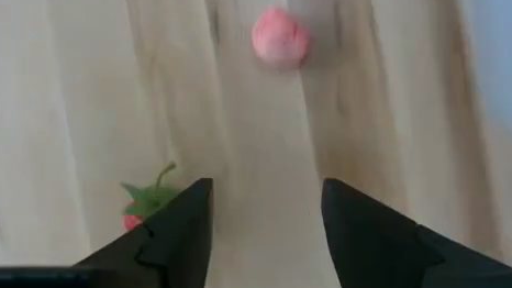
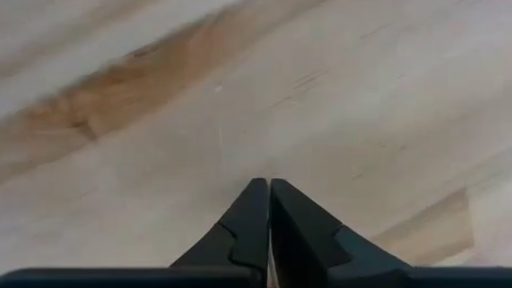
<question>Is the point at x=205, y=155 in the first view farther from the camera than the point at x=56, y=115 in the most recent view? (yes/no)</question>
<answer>yes</answer>
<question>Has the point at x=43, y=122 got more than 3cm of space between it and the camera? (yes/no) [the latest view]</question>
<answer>yes</answer>
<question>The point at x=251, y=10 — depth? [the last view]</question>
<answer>around 9.0cm</answer>
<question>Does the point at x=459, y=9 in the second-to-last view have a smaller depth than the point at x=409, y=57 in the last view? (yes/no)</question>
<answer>no</answer>
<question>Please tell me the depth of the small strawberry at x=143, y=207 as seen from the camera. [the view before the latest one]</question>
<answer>around 19.8cm</answer>
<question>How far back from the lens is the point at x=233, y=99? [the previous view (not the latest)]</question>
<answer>around 19.7cm</answer>
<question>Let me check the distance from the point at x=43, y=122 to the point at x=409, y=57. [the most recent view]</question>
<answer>around 10.4cm</answer>
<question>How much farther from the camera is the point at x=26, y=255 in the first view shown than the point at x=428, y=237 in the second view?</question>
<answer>6.4cm</answer>
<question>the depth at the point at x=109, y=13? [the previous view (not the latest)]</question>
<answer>around 19.7cm</answer>
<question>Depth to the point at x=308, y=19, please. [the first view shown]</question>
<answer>around 19.3cm</answer>
